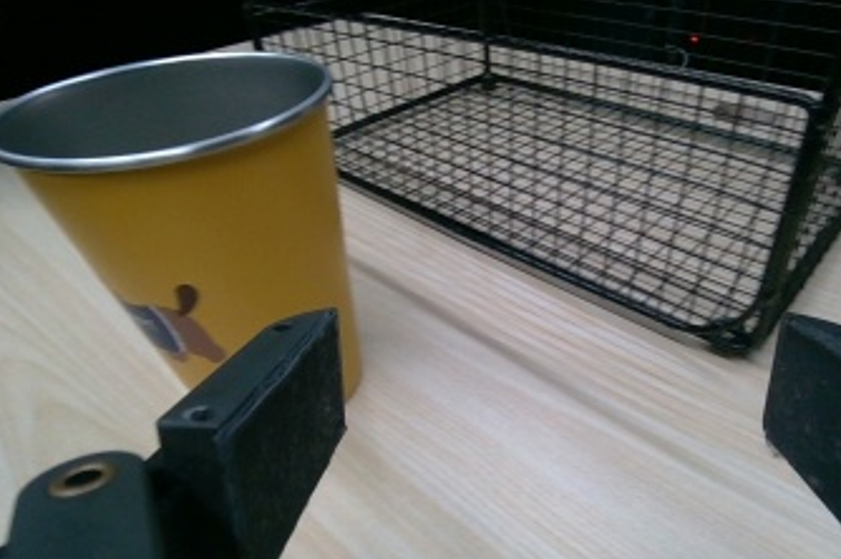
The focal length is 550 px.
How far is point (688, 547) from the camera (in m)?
0.161
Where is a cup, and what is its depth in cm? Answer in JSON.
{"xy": [169, 152], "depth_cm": 11.8}
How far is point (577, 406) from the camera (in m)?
0.203
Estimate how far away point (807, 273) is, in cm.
24.7
